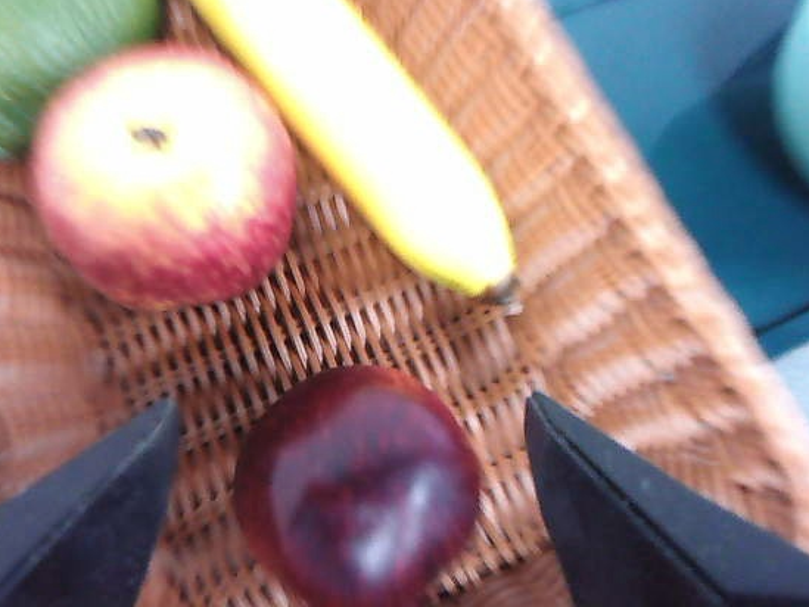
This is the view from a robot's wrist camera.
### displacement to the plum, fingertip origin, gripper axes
The hand-frame displacement from the fingertips to the plum is 0.0 centimeters to the left, 2.8 centimeters down and 1.7 centimeters forward.

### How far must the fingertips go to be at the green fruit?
Distance from the claw tips to the green fruit is estimated at 15.2 centimeters.

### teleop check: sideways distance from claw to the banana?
Relative to the jaws, the side-to-side position of the banana is 1.1 centimeters to the left.

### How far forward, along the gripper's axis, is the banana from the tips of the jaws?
To be level with the banana, the gripper must still advance 10.4 centimeters.

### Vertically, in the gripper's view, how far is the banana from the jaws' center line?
In the gripper's own frame, the banana's up/down displacement from the approach line is 4.8 centimeters up.

